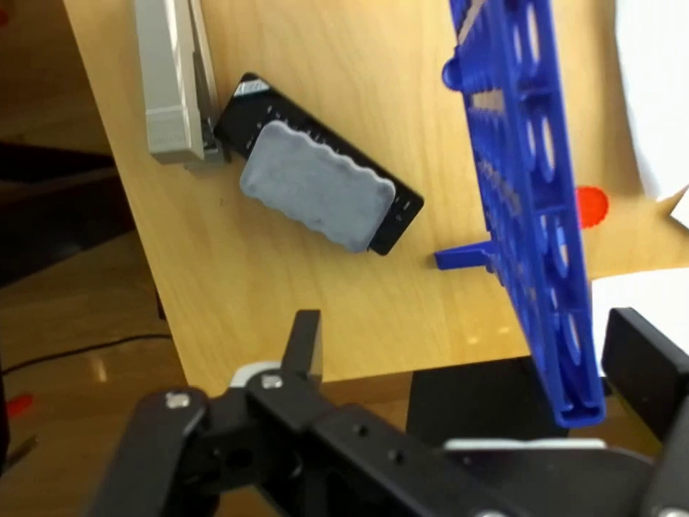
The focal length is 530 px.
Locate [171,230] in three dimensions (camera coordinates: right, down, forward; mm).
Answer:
(-145, -24, 448)

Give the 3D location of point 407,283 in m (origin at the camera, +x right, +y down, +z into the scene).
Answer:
(0.052, 0.021, 0.431)

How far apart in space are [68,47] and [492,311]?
3.651ft

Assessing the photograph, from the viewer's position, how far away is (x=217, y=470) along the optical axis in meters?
0.113

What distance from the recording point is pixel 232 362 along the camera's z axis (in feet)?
1.571

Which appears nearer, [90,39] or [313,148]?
[313,148]

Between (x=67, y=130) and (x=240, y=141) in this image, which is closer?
(x=240, y=141)

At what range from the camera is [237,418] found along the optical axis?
111 millimetres

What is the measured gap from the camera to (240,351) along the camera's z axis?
474mm

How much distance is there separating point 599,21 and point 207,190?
311 millimetres

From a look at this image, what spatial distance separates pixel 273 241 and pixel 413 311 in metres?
0.129

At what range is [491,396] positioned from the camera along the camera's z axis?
127.7 cm

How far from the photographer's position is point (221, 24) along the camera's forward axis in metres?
0.391

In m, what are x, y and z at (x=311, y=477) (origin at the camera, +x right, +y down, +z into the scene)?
(-0.006, 0.040, 0.096)

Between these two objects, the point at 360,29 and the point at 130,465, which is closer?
the point at 130,465

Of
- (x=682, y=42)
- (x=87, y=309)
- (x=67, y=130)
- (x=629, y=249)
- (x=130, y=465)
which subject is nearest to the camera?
(x=130, y=465)

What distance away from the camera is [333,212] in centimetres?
37.5

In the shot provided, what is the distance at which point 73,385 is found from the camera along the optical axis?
1451 millimetres

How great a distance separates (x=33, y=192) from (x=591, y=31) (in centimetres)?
69.6

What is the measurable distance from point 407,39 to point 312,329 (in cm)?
29.8

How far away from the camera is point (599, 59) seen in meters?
0.352

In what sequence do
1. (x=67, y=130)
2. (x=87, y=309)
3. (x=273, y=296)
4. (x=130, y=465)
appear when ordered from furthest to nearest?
1. (x=87, y=309)
2. (x=67, y=130)
3. (x=273, y=296)
4. (x=130, y=465)

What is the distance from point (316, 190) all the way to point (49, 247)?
0.504 metres
